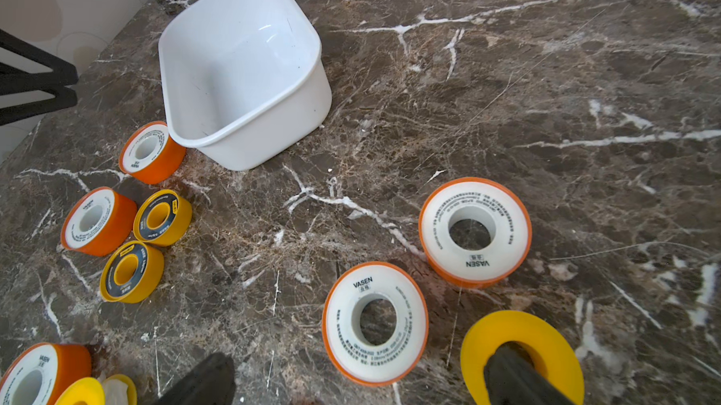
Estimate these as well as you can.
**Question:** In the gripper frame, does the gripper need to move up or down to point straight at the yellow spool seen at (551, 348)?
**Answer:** down

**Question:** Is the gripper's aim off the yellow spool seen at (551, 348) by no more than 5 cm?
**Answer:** nope

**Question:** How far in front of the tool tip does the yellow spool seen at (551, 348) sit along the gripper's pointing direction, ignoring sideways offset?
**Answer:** 1.6 in

